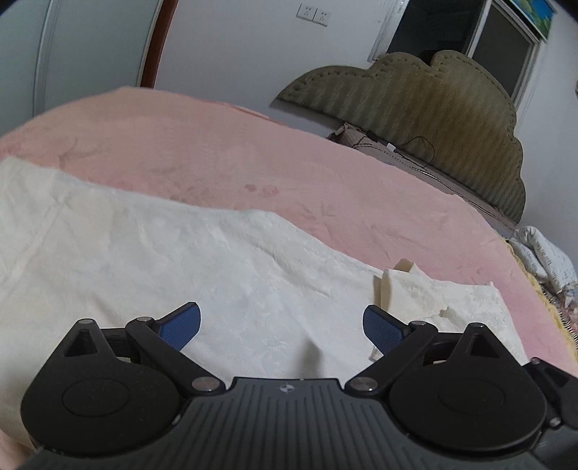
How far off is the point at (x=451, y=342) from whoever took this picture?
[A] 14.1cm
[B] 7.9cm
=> [B]
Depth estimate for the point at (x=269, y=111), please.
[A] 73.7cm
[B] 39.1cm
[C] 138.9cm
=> [C]
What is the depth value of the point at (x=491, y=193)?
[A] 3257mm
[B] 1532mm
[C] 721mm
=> [B]
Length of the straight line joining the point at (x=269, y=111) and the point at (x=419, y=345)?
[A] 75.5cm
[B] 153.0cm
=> [B]
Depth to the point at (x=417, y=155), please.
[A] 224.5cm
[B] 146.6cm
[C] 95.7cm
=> [B]
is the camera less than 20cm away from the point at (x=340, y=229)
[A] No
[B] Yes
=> [A]
